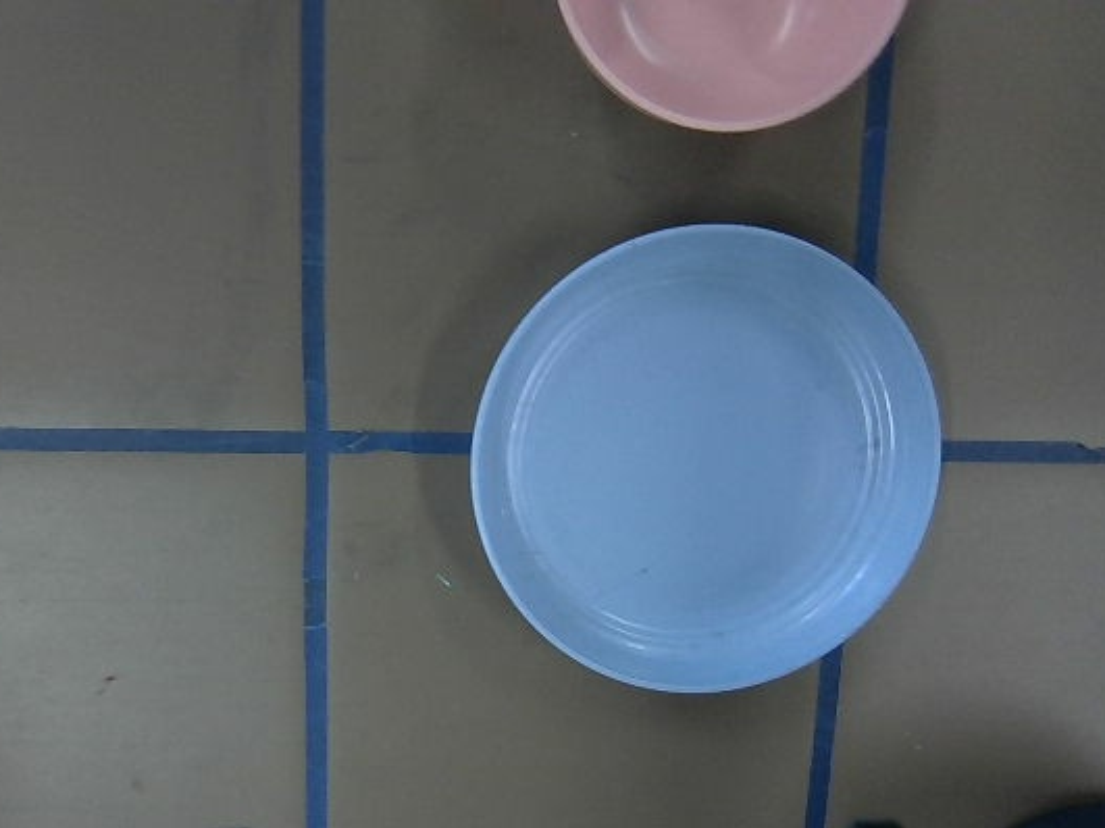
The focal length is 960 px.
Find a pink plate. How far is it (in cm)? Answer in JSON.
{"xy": [702, 63], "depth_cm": 40.0}
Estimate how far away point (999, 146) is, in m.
0.417
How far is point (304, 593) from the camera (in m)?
0.439
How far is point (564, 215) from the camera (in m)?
0.416
